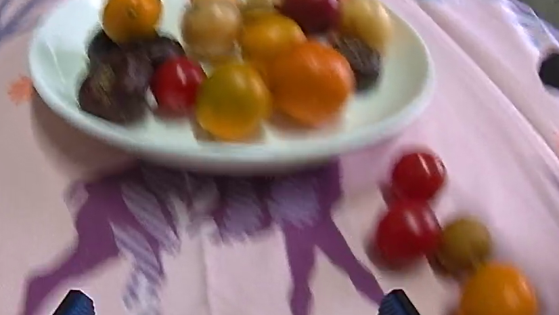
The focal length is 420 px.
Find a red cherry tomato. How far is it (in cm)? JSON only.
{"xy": [175, 82], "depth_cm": 20.8}
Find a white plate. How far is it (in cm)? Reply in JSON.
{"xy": [66, 48], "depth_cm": 24.9}
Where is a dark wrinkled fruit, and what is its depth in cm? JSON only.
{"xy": [115, 85], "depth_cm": 20.1}
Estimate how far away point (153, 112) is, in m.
0.23
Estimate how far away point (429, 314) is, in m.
0.16
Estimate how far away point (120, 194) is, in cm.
19.7
